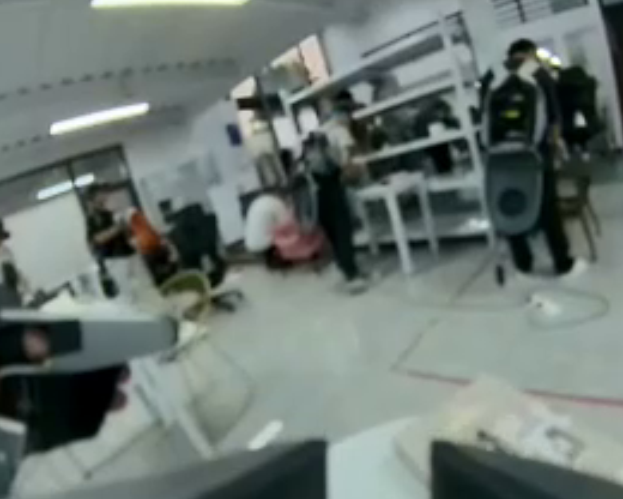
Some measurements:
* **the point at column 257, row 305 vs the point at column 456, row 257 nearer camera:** the point at column 456, row 257
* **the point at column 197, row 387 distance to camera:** 2.30 meters
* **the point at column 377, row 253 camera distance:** 3.68 meters
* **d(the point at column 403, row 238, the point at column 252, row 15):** 3.03 meters
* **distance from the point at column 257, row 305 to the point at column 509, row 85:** 2.79 meters
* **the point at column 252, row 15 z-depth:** 3.68 meters
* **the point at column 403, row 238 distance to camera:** 2.78 meters
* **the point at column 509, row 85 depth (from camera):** 1.60 meters
